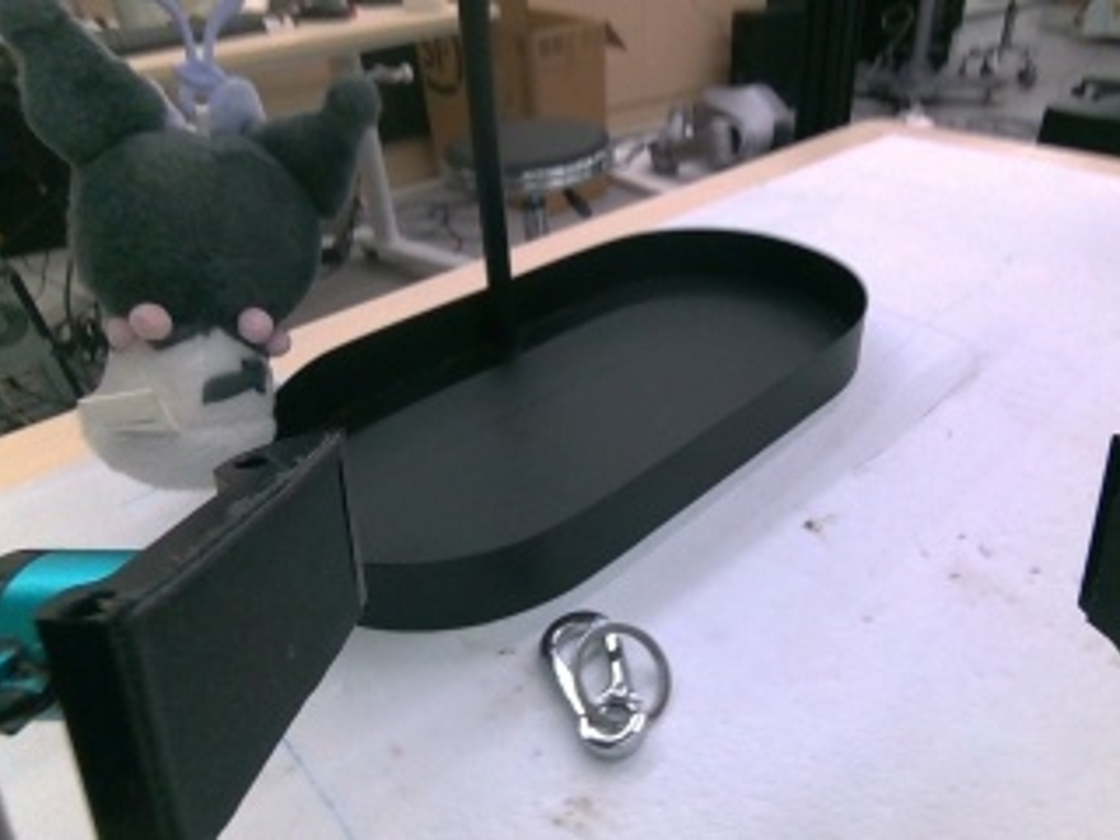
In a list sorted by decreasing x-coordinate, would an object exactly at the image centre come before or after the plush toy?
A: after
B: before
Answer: B
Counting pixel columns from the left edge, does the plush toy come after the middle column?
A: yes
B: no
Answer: B
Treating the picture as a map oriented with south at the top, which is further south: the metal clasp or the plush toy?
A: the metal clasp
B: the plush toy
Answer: B
